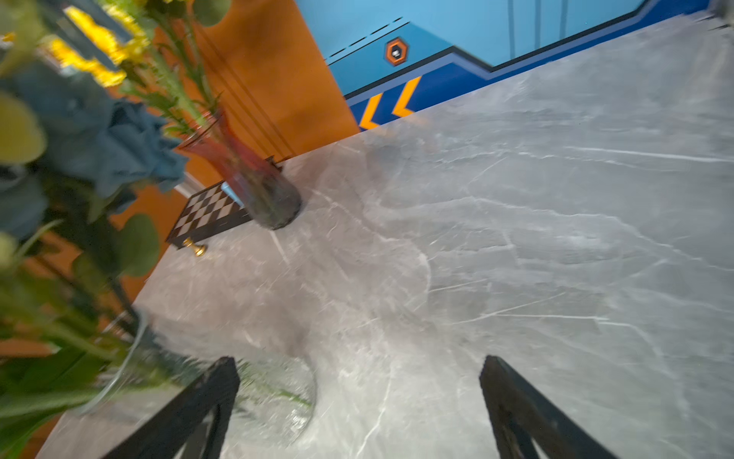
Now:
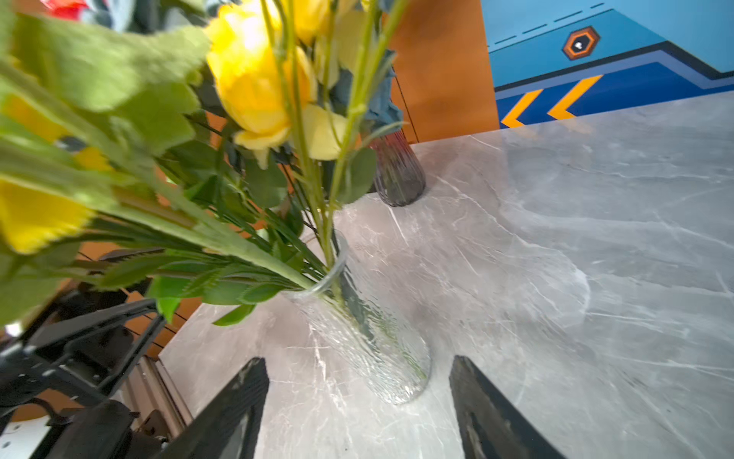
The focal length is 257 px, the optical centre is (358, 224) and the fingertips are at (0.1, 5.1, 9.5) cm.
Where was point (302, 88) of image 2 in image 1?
out of view
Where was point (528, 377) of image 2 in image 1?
[393, 368]
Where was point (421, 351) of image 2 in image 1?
[305, 379]
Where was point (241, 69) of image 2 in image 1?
out of view
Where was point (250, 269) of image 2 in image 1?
out of view
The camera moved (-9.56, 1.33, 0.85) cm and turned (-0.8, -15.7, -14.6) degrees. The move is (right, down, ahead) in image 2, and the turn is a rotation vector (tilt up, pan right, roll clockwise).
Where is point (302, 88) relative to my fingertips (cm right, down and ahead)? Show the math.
Match in image 1: out of view, so can't triangulate
Estimated depth ≈ 10.4 cm
Right of the camera ≈ -2.3 cm
Down from the camera ≈ -5.1 cm
From the fingertips = (right, down, depth) − fingertips = (-2.3, -5.1, 10.4) − (0.1, 5.1, 9.5) = (-2.4, -10.2, 0.9) cm
If I closed now, would that point be between the fingertips? no
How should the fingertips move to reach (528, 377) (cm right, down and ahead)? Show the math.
Match in image 1: (393, 368)
Lens distortion: small
Without the rotation = (393, 368) rotated by (0.8, 15.7, 14.6) degrees = (427, 385)
Parallax in x = 427 − 528 = -101 px
Pixels from centre = 427 − 358 = 69 px
Depth = (focal length × move right − pixels from centre × move ahead) / parallax = (257 × (-9.56) − 69 × 0.85) / (-101) = (-2456.92 − 58.65) / (-101) = -2515.57 / (-101) = 24.9 cm
Right of the camera ≈ 16.5 cm
Down from the camera ≈ 13.8 cm
From the fingertips = (right, down, depth) − fingertips = (16.5, 13.8, 24.9) − (0.1, 5.1, 9.5) = (16.4, 8.7, 15.4) cm
If I closed now, would that point be between the fingertips? no
